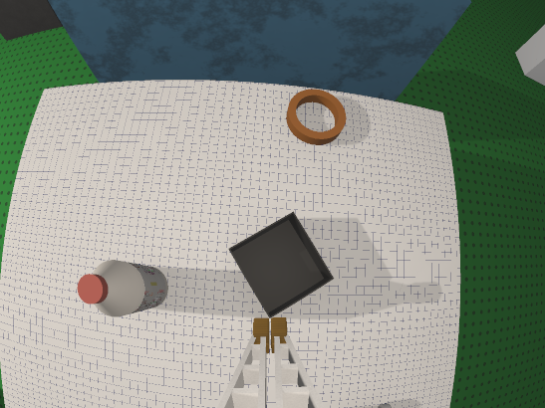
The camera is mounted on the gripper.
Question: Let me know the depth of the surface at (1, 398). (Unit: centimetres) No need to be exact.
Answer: 78 centimetres

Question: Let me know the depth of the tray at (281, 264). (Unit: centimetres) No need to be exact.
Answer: 46 centimetres

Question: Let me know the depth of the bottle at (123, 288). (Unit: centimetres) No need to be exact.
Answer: 29 centimetres

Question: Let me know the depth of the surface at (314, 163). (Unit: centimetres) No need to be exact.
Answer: 51 centimetres

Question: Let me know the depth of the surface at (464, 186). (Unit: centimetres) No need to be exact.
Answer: 122 centimetres

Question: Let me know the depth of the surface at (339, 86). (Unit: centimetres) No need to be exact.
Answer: 81 centimetres

